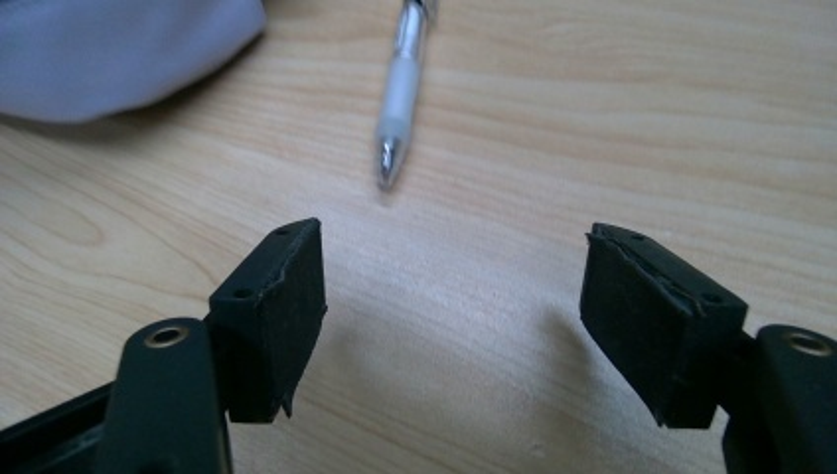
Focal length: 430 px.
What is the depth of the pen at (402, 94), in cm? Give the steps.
Real size: about 1.1 cm
Edges: (385, 91), (416, 97)
Size in pixels = sqrt((416 - 385)^2 + (97 - 91)^2) = 32 px
Depth = focal length * real size / size in pixels = 430 * 1.1 / 32 = 14.8 cm
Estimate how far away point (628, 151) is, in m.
0.142
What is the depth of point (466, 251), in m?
0.125
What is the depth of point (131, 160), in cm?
14.7
